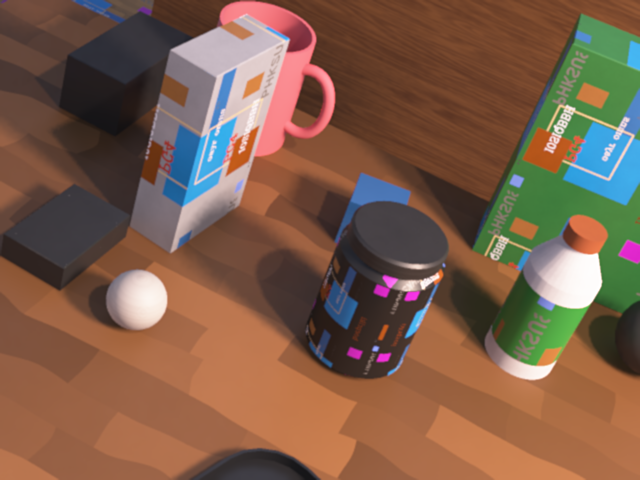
How long would a straight line from the ball @ [136, 299] to the box @ [119, 73] be (centimetres)? Just the number. 25.6
Compared to the ball @ [136, 299], how much farther from the lens is the box @ [119, 73] (centimetres)? Just the number. 17.4
What is the depth value of the bottle @ [548, 300] (centimetres)? Just the number. 82.2
Between the surface at [112, 195] and the surface at [519, 104], which is further from where the shot was taken? surface at [519, 104]
